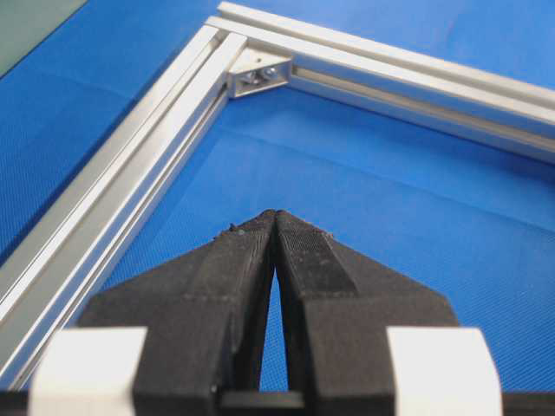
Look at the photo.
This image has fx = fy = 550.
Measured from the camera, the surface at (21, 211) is 28 centimetres away.
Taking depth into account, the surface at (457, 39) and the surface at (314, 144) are 16 centimetres apart.
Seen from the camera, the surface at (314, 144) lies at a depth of 32 centimetres.
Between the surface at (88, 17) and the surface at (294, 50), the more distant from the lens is the surface at (88, 17).
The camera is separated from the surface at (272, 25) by 35 centimetres.
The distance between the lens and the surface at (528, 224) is 28 centimetres.
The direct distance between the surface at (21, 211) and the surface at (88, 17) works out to 18 centimetres.
